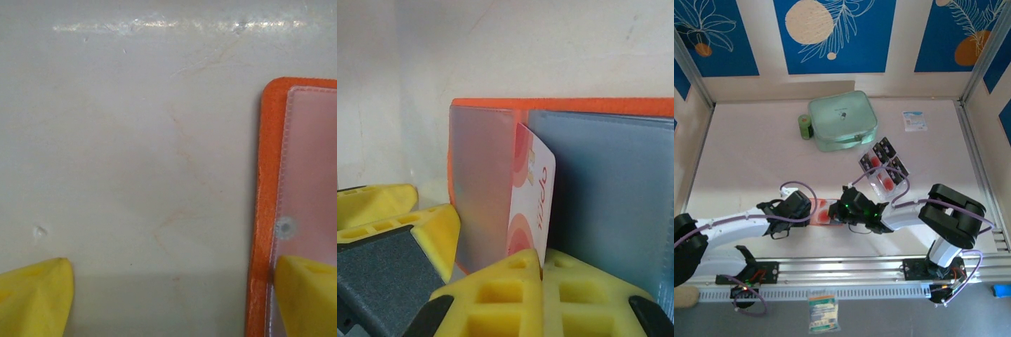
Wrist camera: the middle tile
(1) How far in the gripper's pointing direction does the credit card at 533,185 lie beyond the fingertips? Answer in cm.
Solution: 1.0 centimeters
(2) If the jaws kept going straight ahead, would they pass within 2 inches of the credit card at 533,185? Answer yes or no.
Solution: yes
